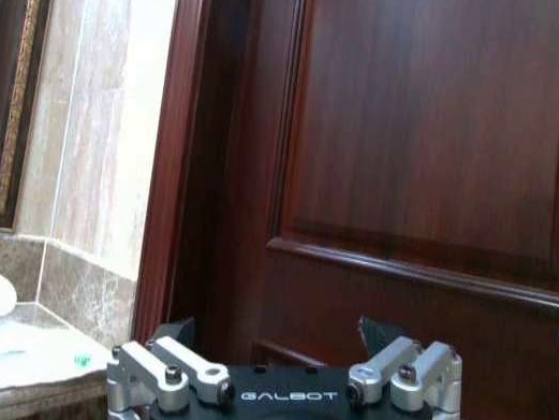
Which sits further from the lens, the spot at pixel (387, 46) or the spot at pixel (275, 57)? Answer in a sentence.
Out of the spot at pixel (275, 57) and the spot at pixel (387, 46), the one further from the camera is the spot at pixel (275, 57).

Does the spot at pixel (65, 97) or the spot at pixel (176, 272) sit farther from the camera? Answer in a sentence.
Comparing how far the spot at pixel (65, 97) and the spot at pixel (176, 272) are from the camera, the farther is the spot at pixel (65, 97).

Along the optical axis, what's the offset from the spot at pixel (350, 331) to the spot at pixel (237, 327)? Answer in a sentence.
Along the optical axis, the spot at pixel (237, 327) is offset behind the spot at pixel (350, 331) by 10.2 cm.

In this picture, how far from the camera is the spot at pixel (281, 284)? Answer in a sentence.
The range from the camera to the spot at pixel (281, 284) is 58.6 cm.

